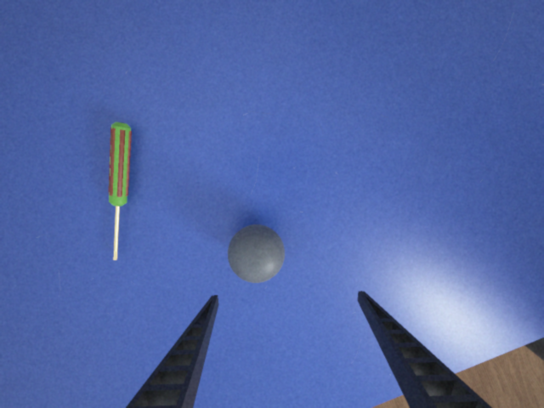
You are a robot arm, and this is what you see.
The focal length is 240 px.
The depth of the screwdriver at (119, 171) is 206mm.
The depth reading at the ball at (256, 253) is 192mm.
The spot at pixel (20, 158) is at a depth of 216mm.
